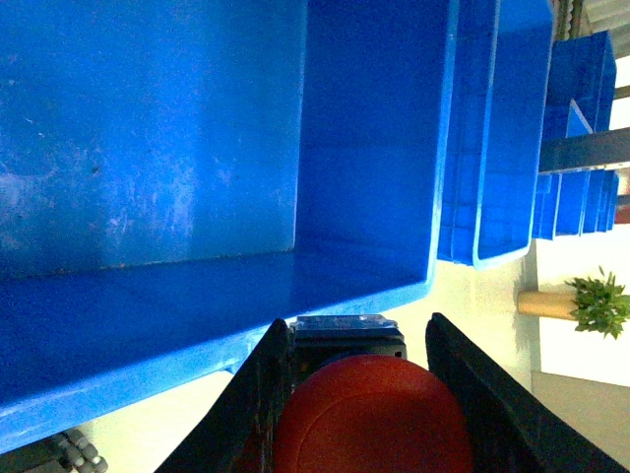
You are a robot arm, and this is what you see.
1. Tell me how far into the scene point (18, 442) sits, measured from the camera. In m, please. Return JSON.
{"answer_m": 0.127}
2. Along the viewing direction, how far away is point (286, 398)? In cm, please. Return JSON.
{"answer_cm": 8.3}
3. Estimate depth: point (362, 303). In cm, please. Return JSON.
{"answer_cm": 29.3}
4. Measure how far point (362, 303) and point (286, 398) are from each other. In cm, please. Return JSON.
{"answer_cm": 21.4}
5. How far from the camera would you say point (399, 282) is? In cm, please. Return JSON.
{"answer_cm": 34.0}
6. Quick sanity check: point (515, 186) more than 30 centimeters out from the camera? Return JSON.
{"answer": true}
